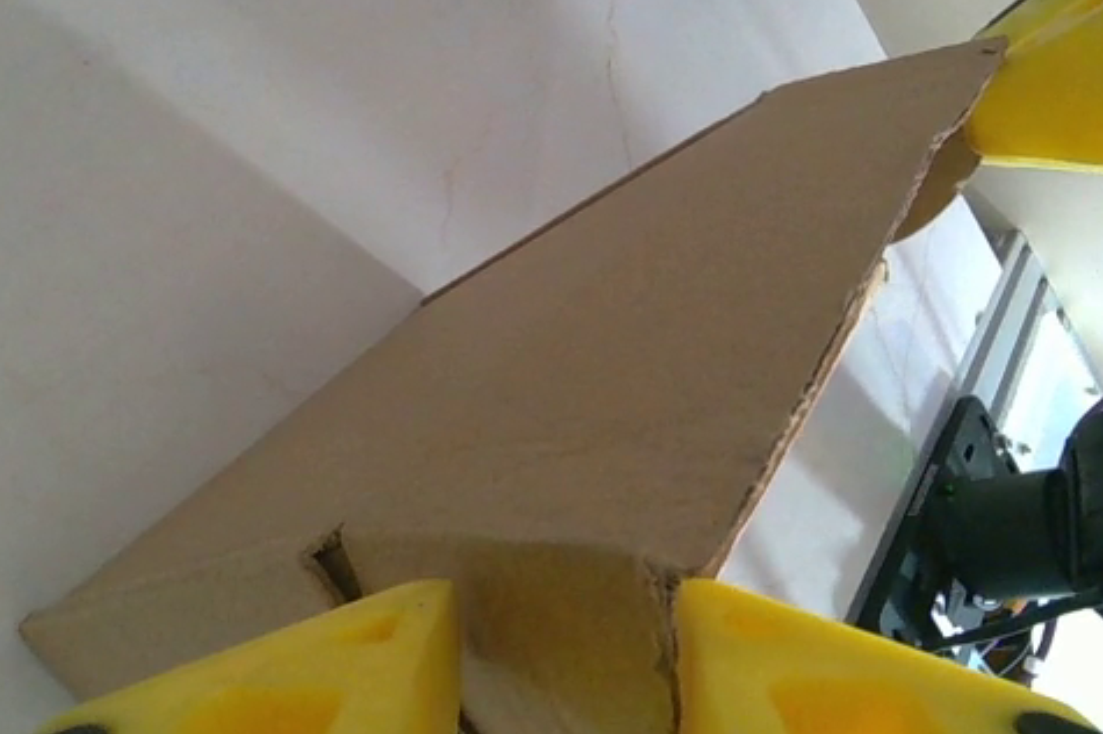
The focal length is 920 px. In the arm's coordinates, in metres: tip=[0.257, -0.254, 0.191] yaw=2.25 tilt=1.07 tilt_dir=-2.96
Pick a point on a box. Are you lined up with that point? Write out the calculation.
Box: pixel (560, 440)
Spot straight below the gripper: (559, 626)
Error right in the image ≈ 0.003 m
Error up in the image ≈ 0.021 m
Image right, in the arm's axes = (cos(yaw), sin(yaw)) = (cos(2.25), sin(2.25)) = (-0.628, 0.778)
Image up, in the arm's axes = (-sin(yaw), cos(yaw)) = (-0.778, -0.628)
Move = error right · image right + error up · image up = 0.003 · (-0.628, 0.778) + 0.021 · (-0.778, -0.628) = (-0.018, -0.011) m
Goal = tip + move = (0.257, -0.254) + (-0.018, -0.011) = (0.239, -0.265) m
Distance to move = √((-0.018)² + (-0.011)²) = 0.021 m
Lined up (within 0.02 m)? 0.021 ≥ 0.02, so no
